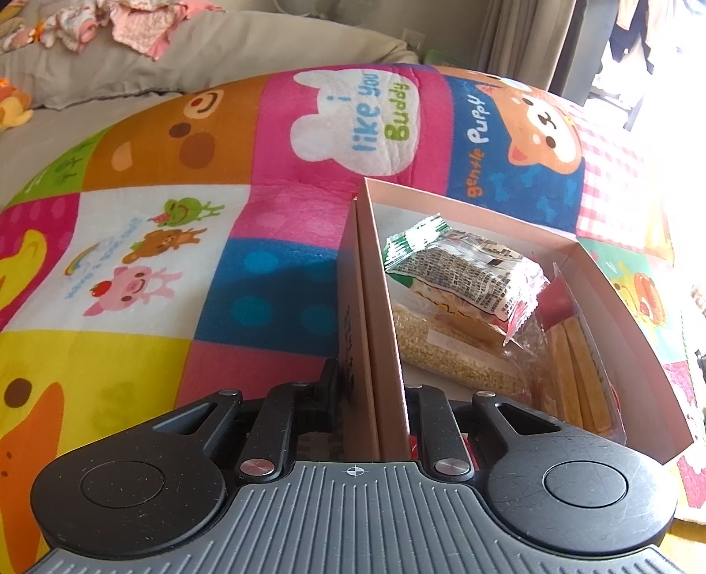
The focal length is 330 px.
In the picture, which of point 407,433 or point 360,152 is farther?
point 360,152

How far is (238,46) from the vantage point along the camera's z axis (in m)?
0.675

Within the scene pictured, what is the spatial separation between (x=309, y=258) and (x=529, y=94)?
15.13 inches

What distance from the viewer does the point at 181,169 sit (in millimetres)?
271

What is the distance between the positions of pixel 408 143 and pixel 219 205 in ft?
0.641

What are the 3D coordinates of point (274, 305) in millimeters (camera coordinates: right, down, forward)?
(-49, 8, 191)

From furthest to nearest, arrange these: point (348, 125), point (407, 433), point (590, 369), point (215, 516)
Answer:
point (348, 125), point (590, 369), point (407, 433), point (215, 516)

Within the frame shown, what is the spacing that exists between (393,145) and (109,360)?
0.300 meters

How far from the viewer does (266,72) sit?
0.729 meters

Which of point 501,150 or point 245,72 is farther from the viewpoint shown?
point 245,72

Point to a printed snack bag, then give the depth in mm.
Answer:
(467,273), 138 mm

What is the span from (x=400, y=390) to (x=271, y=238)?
17.9cm

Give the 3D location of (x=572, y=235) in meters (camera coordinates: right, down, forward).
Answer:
(0.287, -0.075, 0.365)

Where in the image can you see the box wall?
(374,334)

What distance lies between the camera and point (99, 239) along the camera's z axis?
243 mm

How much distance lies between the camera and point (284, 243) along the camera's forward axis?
0.234 meters

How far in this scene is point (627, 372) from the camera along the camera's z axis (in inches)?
6.07

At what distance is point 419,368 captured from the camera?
158 millimetres

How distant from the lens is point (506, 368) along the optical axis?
161 mm
